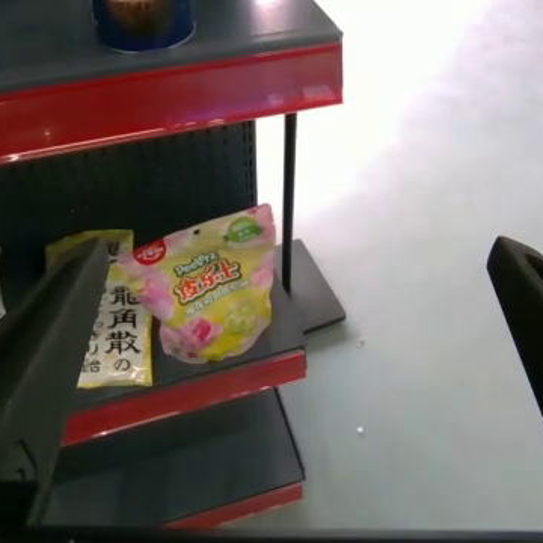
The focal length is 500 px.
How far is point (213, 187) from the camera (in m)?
0.80
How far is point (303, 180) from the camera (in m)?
1.62
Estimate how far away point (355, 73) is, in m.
1.96
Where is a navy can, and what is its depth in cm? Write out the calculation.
Location: (144, 24)
Endpoints: (97, 25), (193, 25)
Apparent size = 193 - 97 = 96 px
True size ≈ 6.0 cm
Depth = focal length · true size / apparent size = 500 · 6.0 / 96 = 31.2 cm
